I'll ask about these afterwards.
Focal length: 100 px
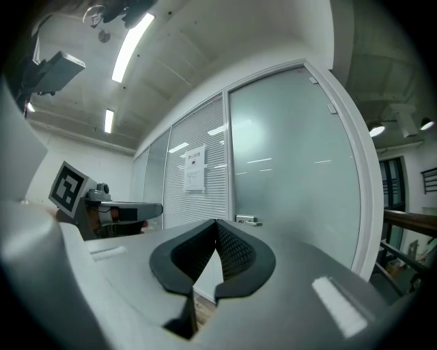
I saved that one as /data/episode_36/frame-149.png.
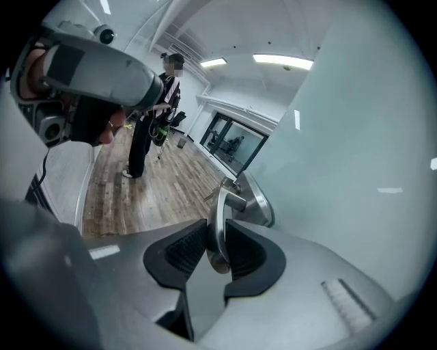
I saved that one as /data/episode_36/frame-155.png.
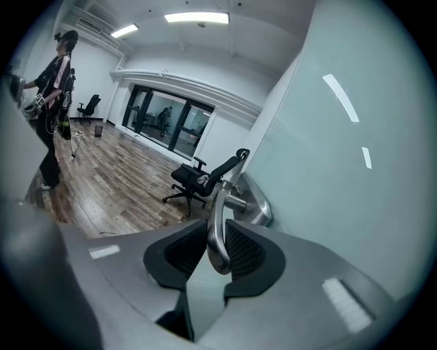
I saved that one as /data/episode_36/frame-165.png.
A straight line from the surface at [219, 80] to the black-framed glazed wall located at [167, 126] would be one hundred seventy-two centimetres long.
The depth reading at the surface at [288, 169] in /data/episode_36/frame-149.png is fifty-seven centimetres.
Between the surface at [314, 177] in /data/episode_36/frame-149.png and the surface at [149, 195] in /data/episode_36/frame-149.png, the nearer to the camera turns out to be the surface at [314, 177] in /data/episode_36/frame-149.png.
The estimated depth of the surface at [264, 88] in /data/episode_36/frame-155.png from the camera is two hundred eighteen centimetres.
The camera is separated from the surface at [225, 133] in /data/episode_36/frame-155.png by three hundred thirty-five centimetres.
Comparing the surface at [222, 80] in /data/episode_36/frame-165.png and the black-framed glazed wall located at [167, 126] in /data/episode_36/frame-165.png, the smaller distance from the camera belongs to the surface at [222, 80] in /data/episode_36/frame-165.png.
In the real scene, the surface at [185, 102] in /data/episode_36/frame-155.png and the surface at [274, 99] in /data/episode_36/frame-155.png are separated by three hundred one centimetres, point to point.
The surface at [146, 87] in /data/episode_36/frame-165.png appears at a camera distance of two hundred fifteen centimetres.
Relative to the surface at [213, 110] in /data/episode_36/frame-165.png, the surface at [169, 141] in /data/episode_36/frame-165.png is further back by thirty-six centimetres.
